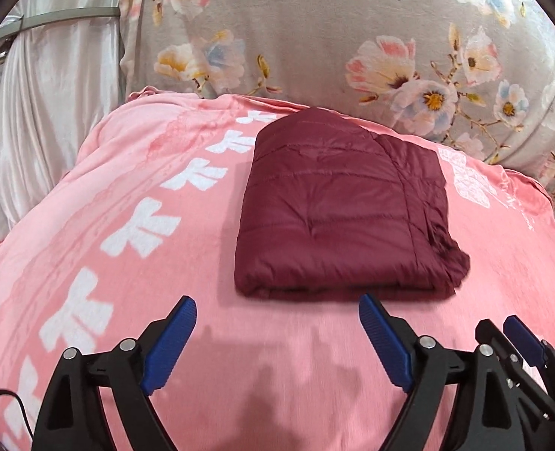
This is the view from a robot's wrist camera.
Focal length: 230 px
Question: How far is the spot at <94, 160> located from the spot at <90, 142>, in metres? Return JSON.
Answer: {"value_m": 0.11}

Question: Along the viewing direction, how far away is the spot at <109, 166>, in metres? Return JSON.
Answer: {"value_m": 0.39}

Question: Checking: how far is the spot at <394, 290> from my camera right now, in metres? Return JSON.
Answer: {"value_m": 0.21}

Question: Compare the depth of the spot at <90, 142> and the spot at <353, 276>; which is closer to the camera? Return JSON.
Answer: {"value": "spot at <353, 276>"}

Question: Relative to the camera, is the spot at <386, 195> farther off than the spot at <165, 230>? Return JSON.
Answer: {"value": false}

Question: What's the camera's distance to the spot at <94, 160>, in metres? Return JSON.
Answer: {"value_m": 0.39}

